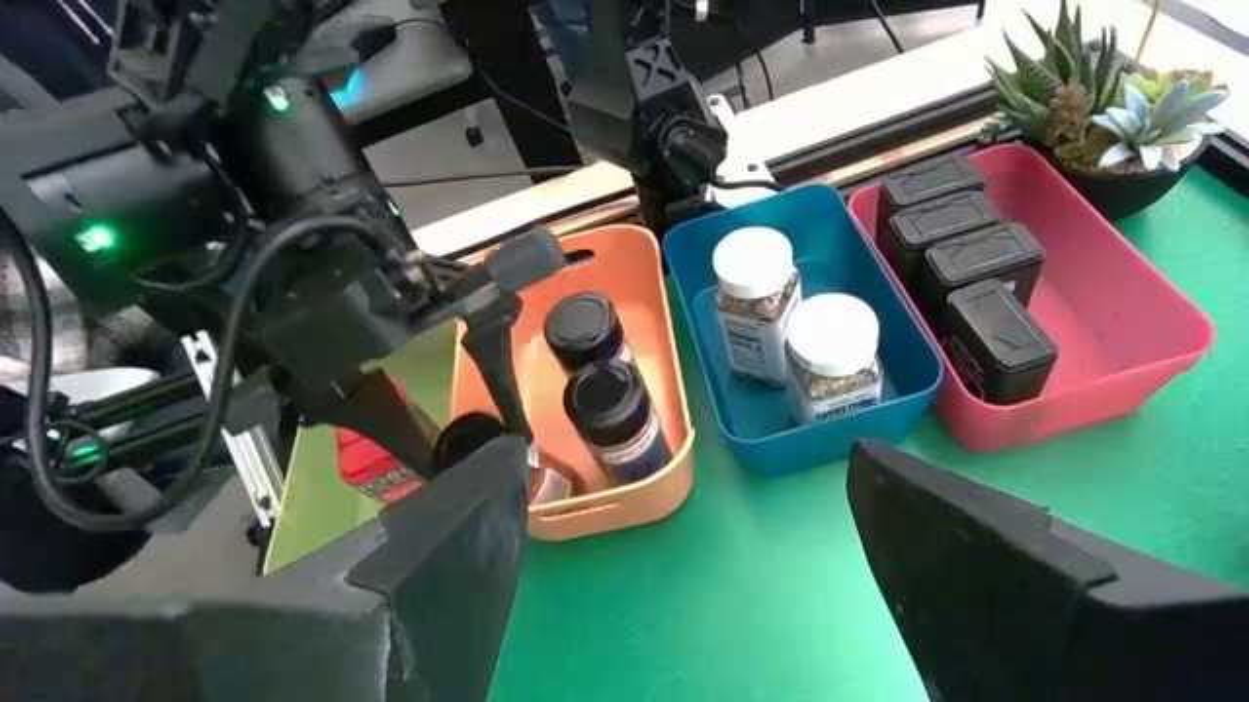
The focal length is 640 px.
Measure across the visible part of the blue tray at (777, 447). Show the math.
Actual span ≈ 13.9 cm
Edges: (700, 360), (901, 297)
Span in pixels = √((901 − 700)² + (360 − 297)²) = 211 px
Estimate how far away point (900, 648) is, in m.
0.329
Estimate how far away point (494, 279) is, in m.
0.302
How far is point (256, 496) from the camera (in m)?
0.470
